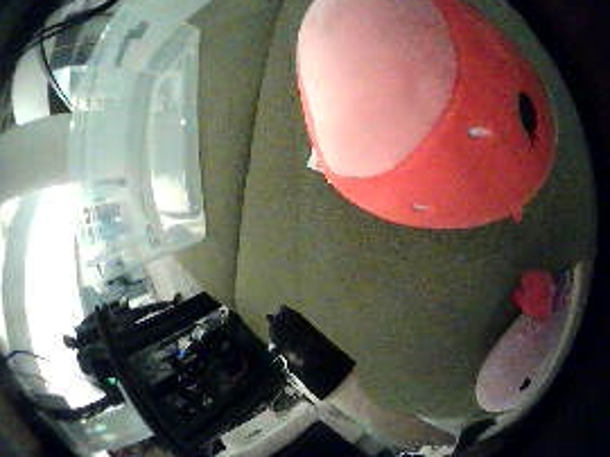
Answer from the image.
Question: how far apart pixel (299, 148) and pixel (168, 297)
(1) 673.7 centimetres
(2) 328.3 centimetres
Answer: 2

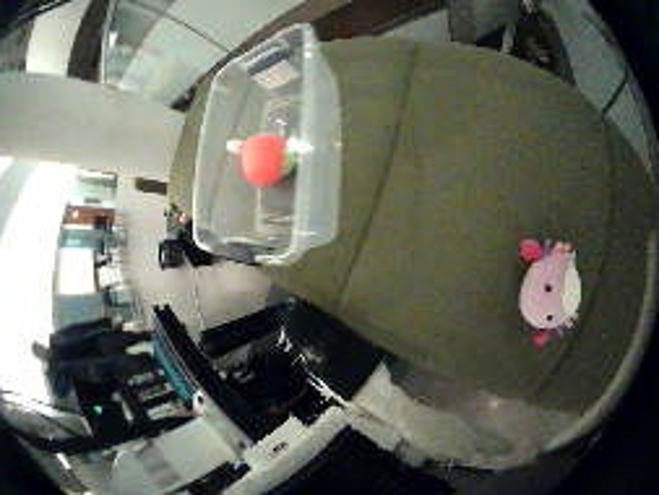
Question: how far apart pixel (225, 384) and pixel (277, 394)
(1) 10.3 centimetres
(2) 64.1 centimetres
(3) 18.9 centimetres
(4) 34.8 centimetres
Answer: 4

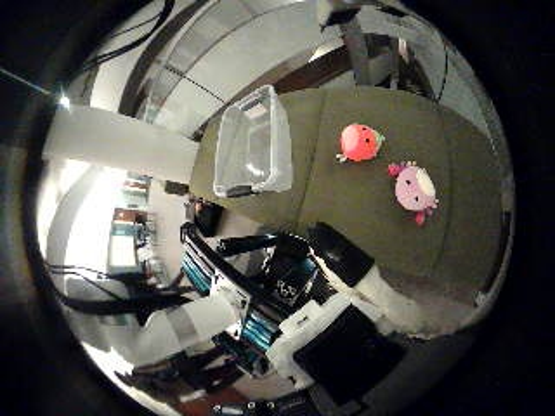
Question: how far apart pixel (172, 177) and pixel (210, 146)
(1) 38.8 centimetres
(2) 12.9 centimetres
(3) 22.4 centimetres
(4) 67.3 centimetres
Answer: 4

